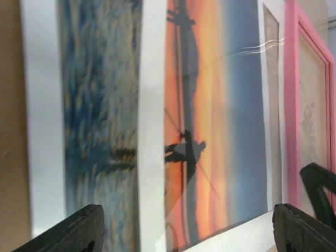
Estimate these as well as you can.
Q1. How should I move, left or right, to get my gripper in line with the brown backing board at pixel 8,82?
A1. Left, I think.

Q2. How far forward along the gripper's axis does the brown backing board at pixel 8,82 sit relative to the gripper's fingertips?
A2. Around 4.0cm to go.

